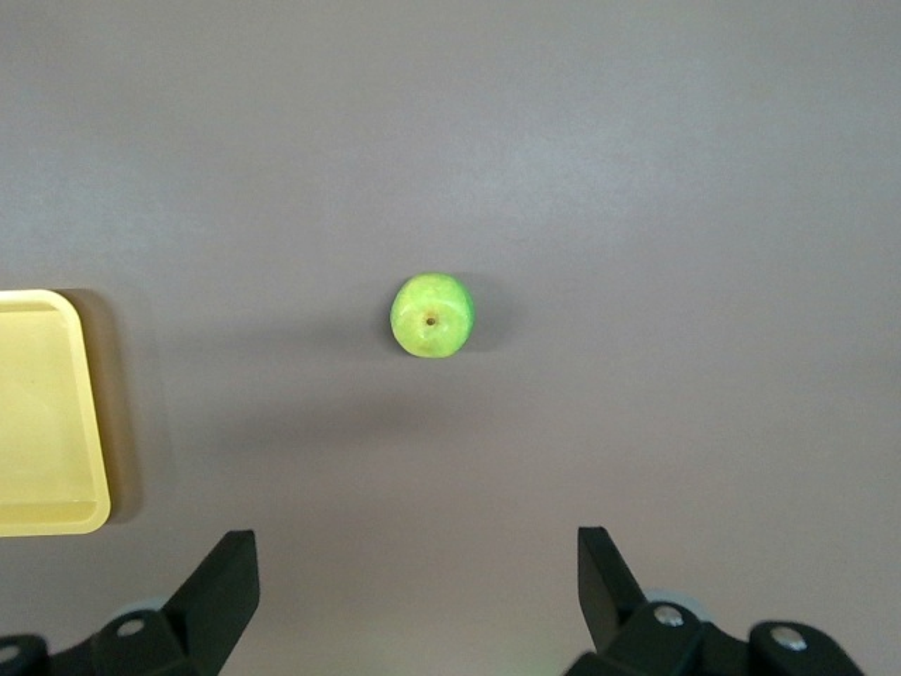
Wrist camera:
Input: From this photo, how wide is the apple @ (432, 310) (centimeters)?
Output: roughly 7.7 centimeters
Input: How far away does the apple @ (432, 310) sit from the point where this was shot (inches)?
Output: Approximately 19.5 inches.
